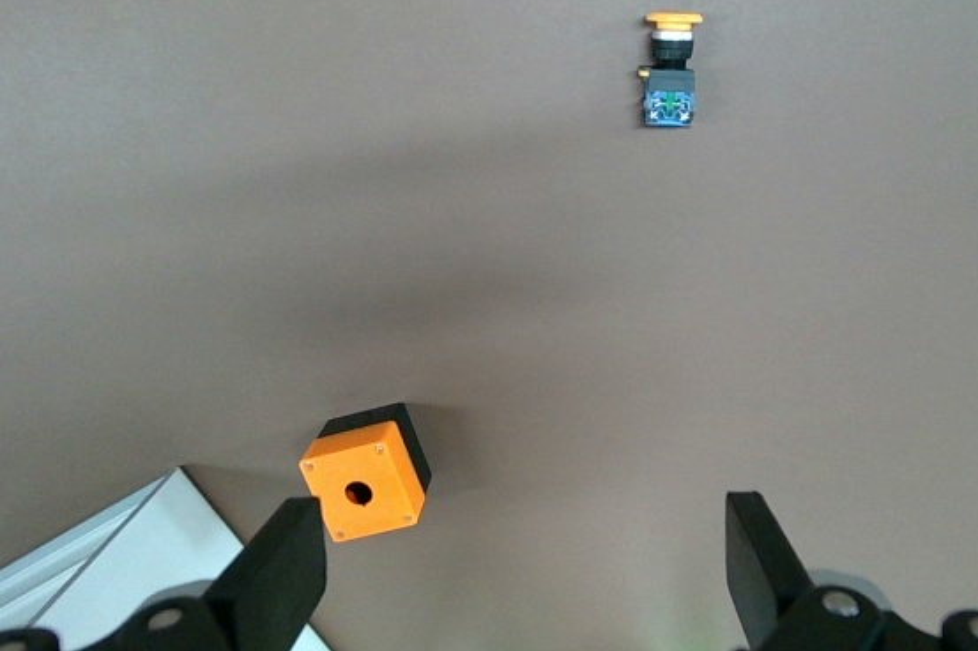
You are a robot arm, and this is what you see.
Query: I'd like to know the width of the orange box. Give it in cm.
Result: 9.2 cm
